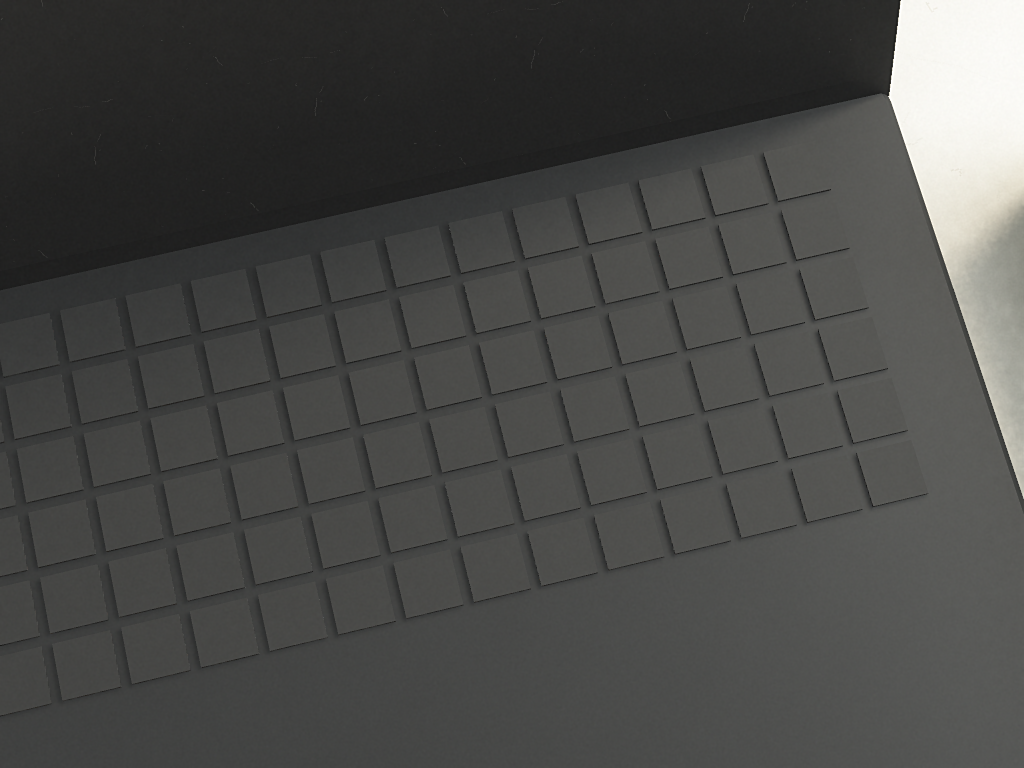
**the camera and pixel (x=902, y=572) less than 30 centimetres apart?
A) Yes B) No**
B

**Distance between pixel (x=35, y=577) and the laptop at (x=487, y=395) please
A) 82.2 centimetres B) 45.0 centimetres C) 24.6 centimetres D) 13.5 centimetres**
D

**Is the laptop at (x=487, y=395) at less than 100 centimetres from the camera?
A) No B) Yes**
B

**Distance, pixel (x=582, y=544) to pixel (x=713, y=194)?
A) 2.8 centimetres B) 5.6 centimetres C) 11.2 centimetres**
C

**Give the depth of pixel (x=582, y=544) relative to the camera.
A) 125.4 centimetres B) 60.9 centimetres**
B

